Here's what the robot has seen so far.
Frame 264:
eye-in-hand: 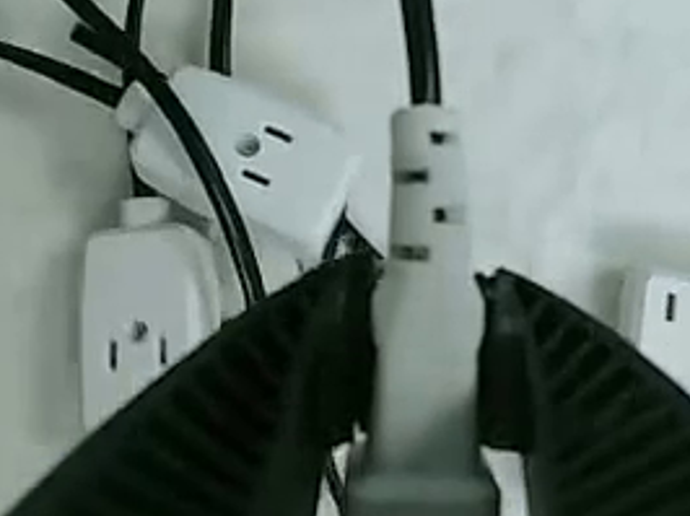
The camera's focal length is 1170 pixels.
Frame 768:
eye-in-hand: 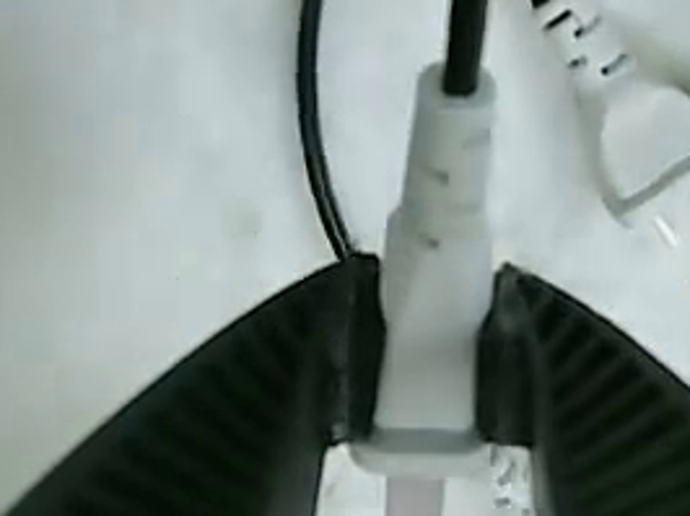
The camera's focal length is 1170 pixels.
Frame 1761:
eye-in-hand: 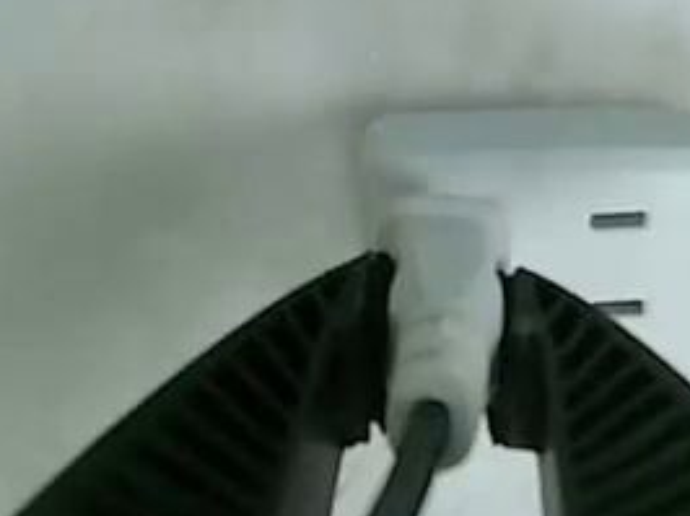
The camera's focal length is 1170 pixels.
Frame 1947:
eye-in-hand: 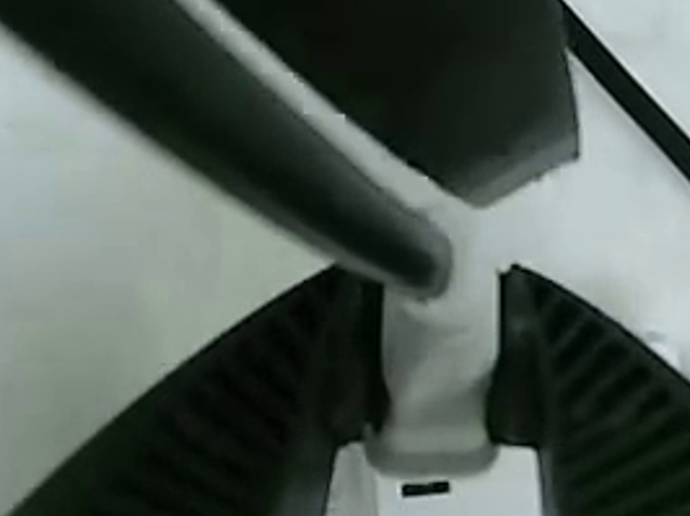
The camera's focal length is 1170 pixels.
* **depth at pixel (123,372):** 20 centimeters
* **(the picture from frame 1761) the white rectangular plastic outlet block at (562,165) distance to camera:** 14 centimeters
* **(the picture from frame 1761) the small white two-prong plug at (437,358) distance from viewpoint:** 12 centimeters
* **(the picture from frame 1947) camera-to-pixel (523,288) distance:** 13 centimeters
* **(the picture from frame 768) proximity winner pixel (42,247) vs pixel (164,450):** pixel (164,450)
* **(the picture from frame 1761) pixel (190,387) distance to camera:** 11 centimeters
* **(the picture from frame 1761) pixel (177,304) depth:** 17 centimeters
